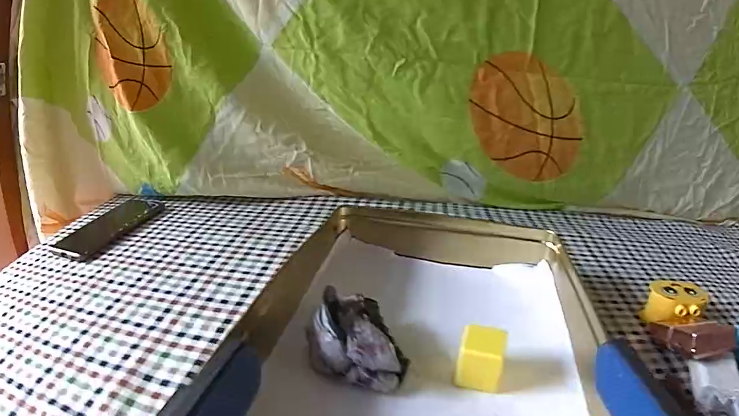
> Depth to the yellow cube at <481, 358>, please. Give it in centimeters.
Its depth is about 21.6 centimeters.
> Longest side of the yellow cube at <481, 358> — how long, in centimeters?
Somewhere around 3.9 centimeters.
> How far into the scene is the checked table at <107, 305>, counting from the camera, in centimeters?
The camera is 25.4 centimeters from the checked table at <107, 305>.
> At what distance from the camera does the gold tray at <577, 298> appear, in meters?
Its depth is about 0.270 meters.
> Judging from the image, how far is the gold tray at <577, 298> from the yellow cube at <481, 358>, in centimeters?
I get 9.6 centimeters.
